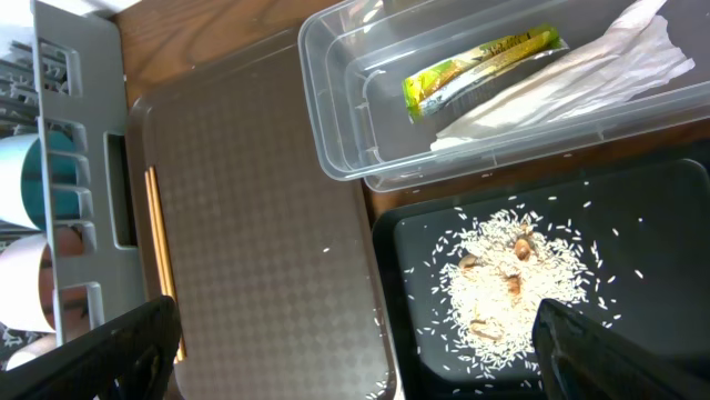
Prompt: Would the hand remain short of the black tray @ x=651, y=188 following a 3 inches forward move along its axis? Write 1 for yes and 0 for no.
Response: 1

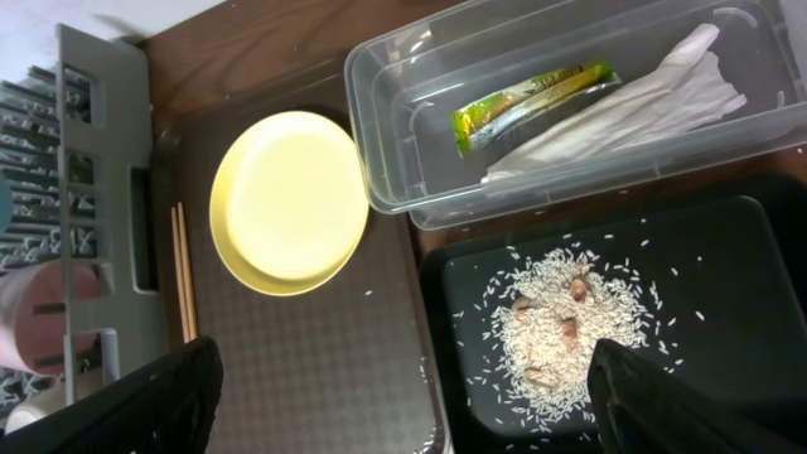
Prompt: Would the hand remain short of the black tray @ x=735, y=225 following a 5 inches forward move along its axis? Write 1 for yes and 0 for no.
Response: 1

